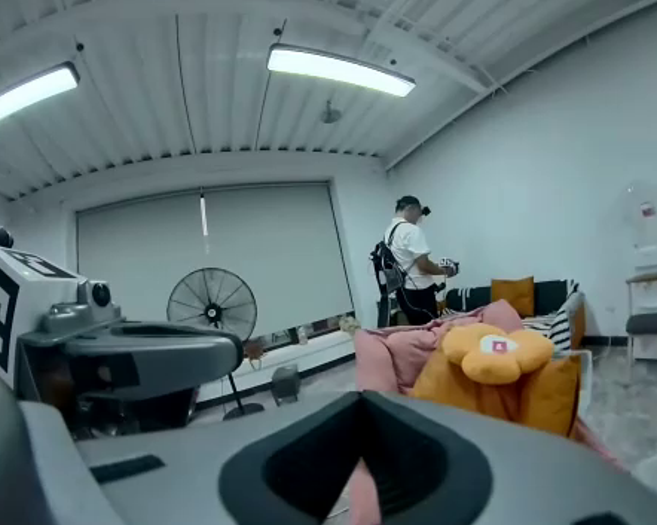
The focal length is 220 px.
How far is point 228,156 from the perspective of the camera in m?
2.61

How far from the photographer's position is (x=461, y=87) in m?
1.87

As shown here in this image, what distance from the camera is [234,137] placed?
236.8 cm

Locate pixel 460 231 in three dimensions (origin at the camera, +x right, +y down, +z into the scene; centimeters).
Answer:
(162.1, -41.2, 247.4)

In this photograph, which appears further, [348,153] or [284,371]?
[348,153]

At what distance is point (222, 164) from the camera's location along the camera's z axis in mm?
2585

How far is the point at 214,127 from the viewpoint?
2.11 metres

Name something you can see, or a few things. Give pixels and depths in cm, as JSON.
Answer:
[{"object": "flower pillow", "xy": [492, 350], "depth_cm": 47.2}]

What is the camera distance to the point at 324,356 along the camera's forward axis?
2705 mm

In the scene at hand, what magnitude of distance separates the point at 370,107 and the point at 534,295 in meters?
2.64

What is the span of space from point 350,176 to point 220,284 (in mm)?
2345

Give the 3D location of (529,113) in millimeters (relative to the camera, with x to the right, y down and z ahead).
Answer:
(1884, -1515, 1435)

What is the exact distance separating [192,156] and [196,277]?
63.98 inches

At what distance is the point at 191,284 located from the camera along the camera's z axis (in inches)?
71.54

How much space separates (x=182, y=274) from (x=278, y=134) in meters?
1.99

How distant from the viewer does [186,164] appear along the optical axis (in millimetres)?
2431

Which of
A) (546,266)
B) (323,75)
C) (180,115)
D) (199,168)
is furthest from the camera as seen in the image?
(199,168)

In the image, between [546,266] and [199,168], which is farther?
[199,168]
